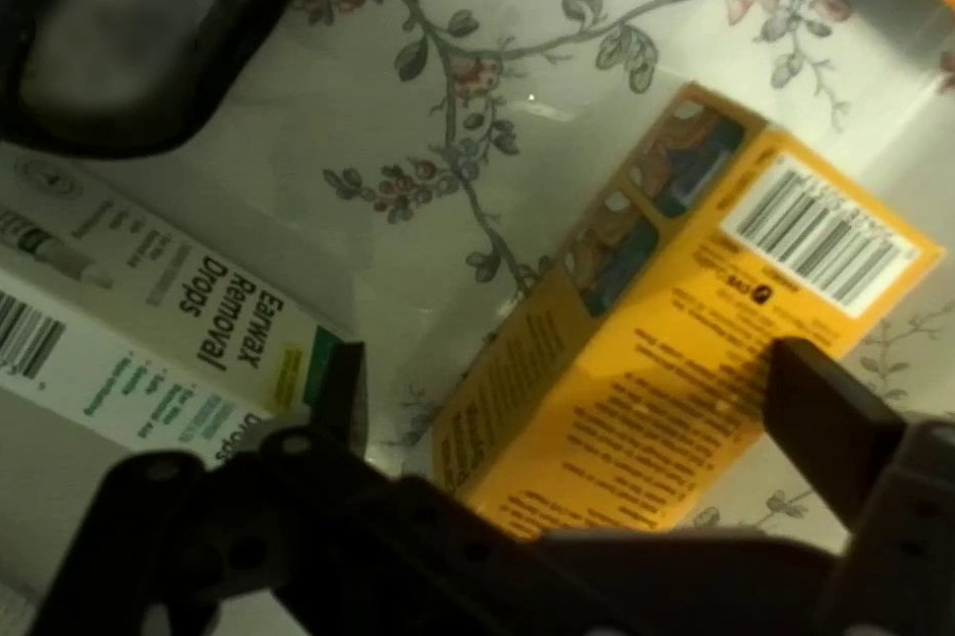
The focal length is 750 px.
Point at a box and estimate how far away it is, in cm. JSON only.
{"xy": [735, 250], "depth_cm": 15.0}
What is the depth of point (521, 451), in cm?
16.9
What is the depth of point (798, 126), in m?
0.18
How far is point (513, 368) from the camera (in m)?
0.18
